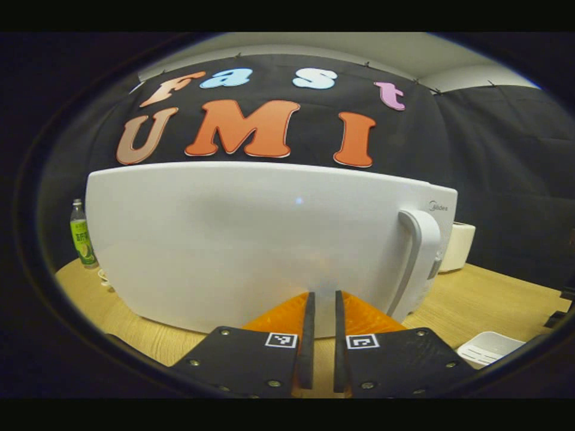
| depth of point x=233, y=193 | 12.5 centimetres |
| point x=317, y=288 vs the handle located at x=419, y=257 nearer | The handle located at x=419, y=257 |
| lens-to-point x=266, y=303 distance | 14.3 centimetres |
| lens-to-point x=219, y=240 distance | 12.9 centimetres |
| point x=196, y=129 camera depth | 58.0 centimetres |
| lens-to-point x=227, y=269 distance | 13.3 centimetres |
